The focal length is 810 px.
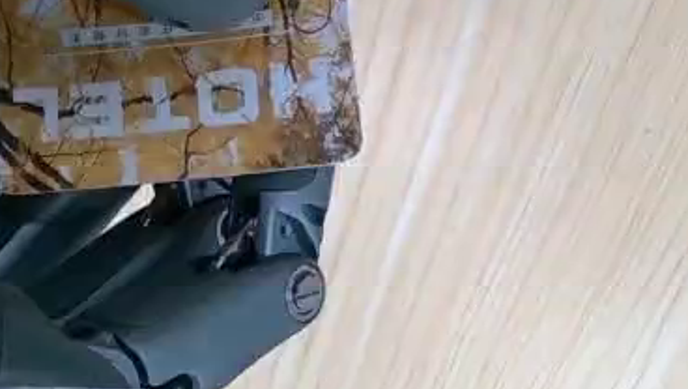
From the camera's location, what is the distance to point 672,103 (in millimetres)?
242

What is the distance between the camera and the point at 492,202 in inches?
9.57

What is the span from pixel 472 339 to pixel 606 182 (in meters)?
0.07

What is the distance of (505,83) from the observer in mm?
222

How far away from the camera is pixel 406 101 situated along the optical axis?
216mm

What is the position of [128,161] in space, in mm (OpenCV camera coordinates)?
(-32, -5, 118)

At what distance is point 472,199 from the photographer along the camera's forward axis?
0.24 metres

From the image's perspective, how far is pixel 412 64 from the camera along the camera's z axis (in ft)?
0.69

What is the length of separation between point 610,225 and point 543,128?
47 millimetres

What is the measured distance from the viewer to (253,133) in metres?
0.12

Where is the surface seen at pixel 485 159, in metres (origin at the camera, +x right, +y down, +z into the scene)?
(0.039, -0.010, 0.234)

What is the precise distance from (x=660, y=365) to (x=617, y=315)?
3.5 cm

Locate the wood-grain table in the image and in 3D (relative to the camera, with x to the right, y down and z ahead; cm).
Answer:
[675, 88], at (9.3, -3.1, 23.9)

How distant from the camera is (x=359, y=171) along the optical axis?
0.735ft
